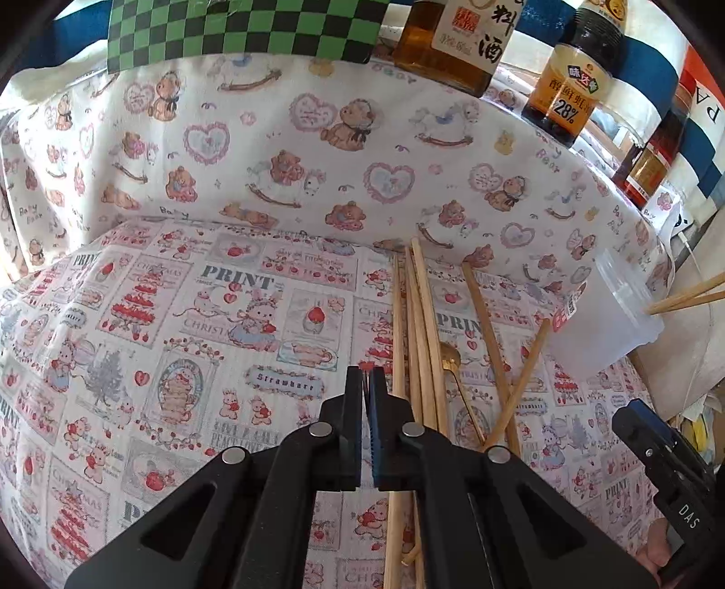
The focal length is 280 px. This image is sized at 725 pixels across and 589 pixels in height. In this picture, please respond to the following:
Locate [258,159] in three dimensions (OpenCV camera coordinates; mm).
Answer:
(-69, -95, 159)

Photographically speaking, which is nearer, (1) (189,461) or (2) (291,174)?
(1) (189,461)

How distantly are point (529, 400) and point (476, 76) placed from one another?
0.796 ft

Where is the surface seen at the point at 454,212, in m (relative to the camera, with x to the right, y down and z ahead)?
(0.075, -0.072, 0.206)

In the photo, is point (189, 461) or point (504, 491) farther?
point (189, 461)

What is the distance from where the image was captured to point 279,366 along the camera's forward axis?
0.151m

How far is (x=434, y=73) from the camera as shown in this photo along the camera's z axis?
0.436 feet

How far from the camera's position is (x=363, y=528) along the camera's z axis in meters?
0.105

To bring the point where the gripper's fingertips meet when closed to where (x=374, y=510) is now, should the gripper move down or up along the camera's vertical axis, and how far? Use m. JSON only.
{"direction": "down", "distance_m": 0.070}

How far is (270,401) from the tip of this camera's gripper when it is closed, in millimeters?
52

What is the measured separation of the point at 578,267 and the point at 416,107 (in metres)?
0.258

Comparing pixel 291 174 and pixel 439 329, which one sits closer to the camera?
pixel 291 174

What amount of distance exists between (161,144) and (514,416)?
32.2 cm

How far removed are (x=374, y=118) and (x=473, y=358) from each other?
17.8cm

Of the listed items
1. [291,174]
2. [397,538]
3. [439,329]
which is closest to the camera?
[397,538]

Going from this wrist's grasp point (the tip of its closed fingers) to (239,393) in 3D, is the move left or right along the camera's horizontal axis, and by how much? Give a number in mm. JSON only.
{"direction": "left", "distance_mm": 65}

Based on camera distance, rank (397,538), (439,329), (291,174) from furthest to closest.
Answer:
1. (439,329)
2. (291,174)
3. (397,538)

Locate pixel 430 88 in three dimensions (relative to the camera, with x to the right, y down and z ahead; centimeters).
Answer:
(4.3, -13.1, 13.0)

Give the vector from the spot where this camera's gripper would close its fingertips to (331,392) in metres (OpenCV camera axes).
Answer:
(-0.016, 0.015, 0.018)

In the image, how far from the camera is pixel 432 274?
235 mm

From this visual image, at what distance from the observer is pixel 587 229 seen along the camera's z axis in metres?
0.206

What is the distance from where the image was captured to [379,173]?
17.7cm

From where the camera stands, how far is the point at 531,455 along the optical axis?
0.484 ft

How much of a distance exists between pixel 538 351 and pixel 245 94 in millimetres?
296

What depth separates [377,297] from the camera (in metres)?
0.203

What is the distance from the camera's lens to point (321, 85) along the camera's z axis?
126mm

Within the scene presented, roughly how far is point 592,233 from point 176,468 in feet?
1.261
